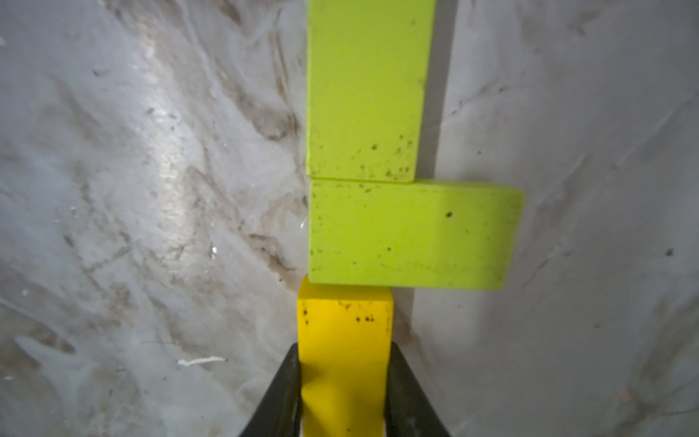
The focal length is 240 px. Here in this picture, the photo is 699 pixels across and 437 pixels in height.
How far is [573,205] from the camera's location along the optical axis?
0.276ft

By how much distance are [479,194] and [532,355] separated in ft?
0.255

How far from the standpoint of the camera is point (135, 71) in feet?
0.233

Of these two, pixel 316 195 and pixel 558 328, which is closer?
pixel 316 195

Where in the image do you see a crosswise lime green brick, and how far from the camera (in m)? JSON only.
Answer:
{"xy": [411, 234], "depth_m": 0.070}

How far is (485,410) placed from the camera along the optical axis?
0.107 m

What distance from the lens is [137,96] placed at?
73mm

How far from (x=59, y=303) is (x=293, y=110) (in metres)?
0.108

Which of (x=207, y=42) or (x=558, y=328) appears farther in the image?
(x=558, y=328)

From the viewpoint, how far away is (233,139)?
0.076 metres

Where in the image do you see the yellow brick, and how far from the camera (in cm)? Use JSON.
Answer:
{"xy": [345, 325], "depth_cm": 7.7}

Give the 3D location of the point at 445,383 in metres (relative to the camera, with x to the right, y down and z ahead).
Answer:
(0.042, 0.065, 0.102)

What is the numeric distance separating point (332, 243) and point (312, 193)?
0.014m

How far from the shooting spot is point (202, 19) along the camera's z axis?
0.224 ft

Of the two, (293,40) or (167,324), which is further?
(167,324)

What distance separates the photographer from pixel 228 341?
95 millimetres

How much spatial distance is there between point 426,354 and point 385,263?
2.02 inches

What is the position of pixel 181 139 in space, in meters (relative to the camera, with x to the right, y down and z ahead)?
(-0.051, -0.022, 0.076)

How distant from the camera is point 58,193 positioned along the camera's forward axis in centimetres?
7.9
